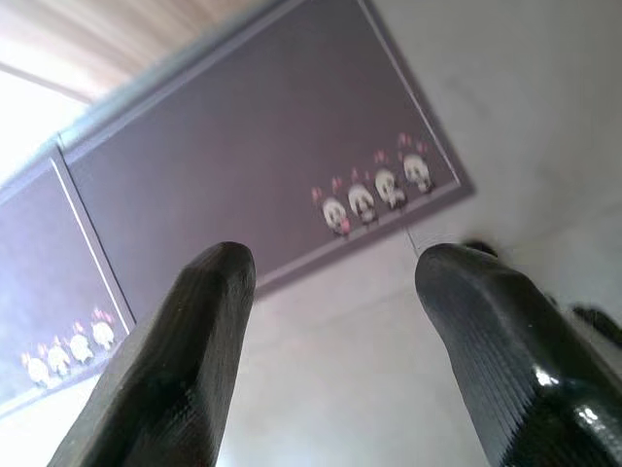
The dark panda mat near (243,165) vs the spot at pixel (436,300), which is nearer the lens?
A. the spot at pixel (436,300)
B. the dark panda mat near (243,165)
A

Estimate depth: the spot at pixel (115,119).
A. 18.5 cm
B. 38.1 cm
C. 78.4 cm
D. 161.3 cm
C

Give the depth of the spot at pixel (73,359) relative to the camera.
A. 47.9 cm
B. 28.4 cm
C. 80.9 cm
C

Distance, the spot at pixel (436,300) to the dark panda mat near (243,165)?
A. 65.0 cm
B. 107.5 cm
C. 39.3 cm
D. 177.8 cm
A

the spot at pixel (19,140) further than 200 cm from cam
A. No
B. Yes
A

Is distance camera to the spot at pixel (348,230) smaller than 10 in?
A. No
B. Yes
A

